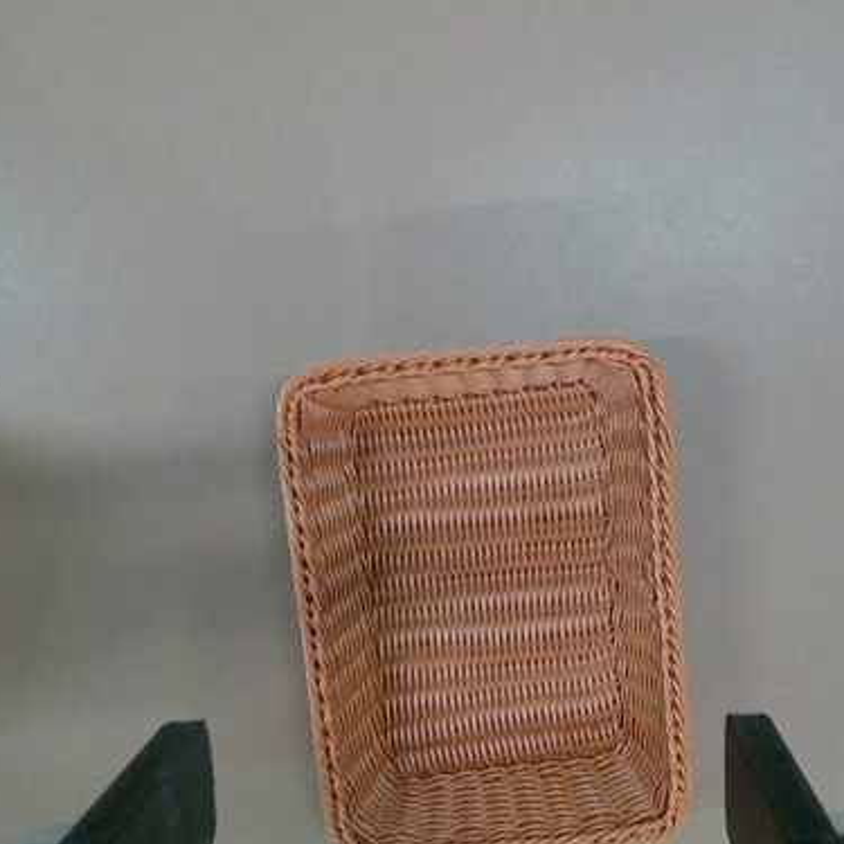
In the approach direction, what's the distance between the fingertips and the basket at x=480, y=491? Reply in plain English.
The forward offset of the basket at x=480, y=491 from the gripper's fingertips along the tool axis is 44.0 cm.
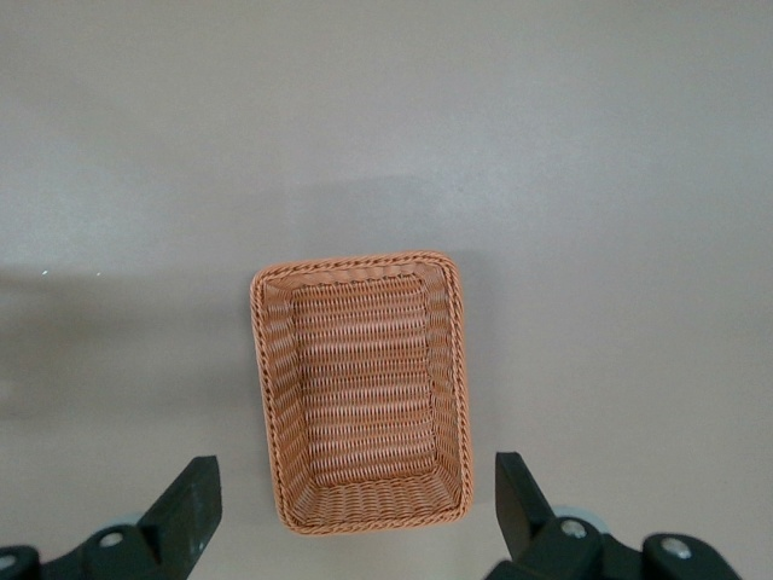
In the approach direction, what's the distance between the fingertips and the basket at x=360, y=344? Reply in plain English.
The forward offset of the basket at x=360, y=344 from the gripper's fingertips along the tool axis is 44.0 cm.
